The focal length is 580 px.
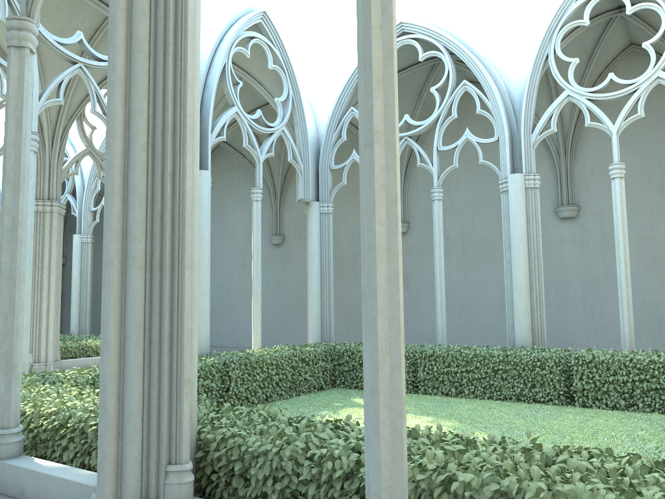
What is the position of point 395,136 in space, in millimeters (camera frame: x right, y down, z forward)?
(294, -532, 2703)

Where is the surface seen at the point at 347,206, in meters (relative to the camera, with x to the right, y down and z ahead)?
(0.45, -1.34, 17.91)

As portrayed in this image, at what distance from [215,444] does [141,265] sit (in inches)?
47.9

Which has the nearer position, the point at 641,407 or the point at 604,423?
the point at 604,423

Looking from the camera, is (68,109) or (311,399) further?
(68,109)

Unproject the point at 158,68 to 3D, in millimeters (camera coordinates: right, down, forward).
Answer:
(-1066, -1110, 3534)

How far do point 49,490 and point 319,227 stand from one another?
9562 mm

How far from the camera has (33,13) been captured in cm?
476

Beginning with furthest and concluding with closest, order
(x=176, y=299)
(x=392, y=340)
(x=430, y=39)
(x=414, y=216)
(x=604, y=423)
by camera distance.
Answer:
(x=414, y=216), (x=430, y=39), (x=604, y=423), (x=176, y=299), (x=392, y=340)

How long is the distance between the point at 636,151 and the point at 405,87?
5.88 m

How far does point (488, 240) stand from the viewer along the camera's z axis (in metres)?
15.3

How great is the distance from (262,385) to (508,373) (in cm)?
412

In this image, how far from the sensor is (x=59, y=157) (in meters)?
12.8

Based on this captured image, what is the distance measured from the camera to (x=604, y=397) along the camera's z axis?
878 centimetres

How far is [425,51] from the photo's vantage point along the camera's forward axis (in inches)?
542

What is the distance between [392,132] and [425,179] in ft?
46.2

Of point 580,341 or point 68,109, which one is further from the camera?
point 580,341

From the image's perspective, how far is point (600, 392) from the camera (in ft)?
28.9

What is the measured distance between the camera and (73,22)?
1168 centimetres

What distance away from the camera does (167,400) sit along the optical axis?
132 inches

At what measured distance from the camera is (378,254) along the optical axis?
8.63 feet

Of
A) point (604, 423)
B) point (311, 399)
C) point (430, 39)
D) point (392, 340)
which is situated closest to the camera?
point (392, 340)

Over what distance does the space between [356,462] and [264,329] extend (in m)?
16.5
